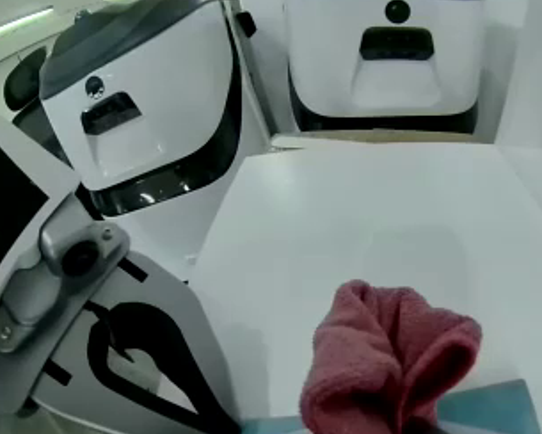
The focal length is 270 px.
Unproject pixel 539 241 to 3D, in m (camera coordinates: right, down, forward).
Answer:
(0.239, 0.006, 0.165)

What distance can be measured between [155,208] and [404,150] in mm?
797

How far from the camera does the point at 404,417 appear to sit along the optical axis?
6.7 centimetres

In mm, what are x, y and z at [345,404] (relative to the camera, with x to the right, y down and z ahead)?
(18, 56, 67)

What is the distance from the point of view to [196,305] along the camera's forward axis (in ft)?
0.543

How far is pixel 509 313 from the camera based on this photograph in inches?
5.12

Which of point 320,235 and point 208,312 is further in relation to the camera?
point 320,235

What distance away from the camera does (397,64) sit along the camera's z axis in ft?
1.921

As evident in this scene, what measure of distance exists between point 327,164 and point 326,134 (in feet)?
0.915

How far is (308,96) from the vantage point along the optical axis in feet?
2.371

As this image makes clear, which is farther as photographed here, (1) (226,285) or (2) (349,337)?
(1) (226,285)

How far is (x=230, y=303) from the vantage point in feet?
0.746

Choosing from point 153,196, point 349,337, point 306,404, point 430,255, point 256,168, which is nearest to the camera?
point 306,404

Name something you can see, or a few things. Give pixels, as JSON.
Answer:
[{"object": "cloth", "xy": [391, 345]}]

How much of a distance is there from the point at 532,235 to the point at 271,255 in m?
0.252

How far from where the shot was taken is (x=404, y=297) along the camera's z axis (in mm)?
105

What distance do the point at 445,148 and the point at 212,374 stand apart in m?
0.365

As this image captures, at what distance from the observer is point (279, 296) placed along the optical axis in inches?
8.45
